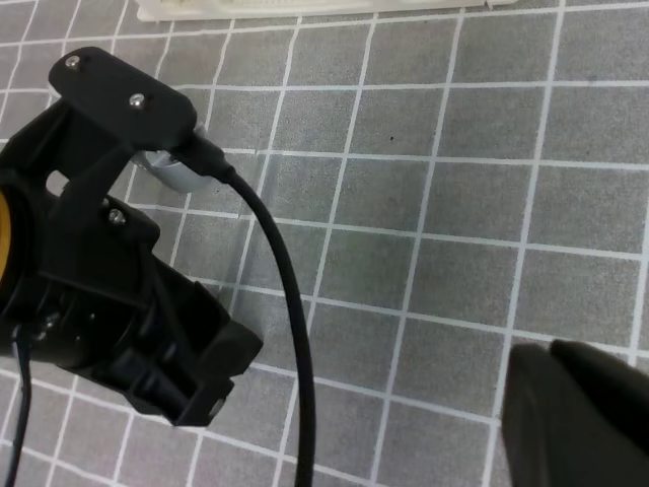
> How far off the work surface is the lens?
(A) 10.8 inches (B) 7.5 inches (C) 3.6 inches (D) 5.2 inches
A
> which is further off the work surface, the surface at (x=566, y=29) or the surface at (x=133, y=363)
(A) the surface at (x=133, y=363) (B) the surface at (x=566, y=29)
A
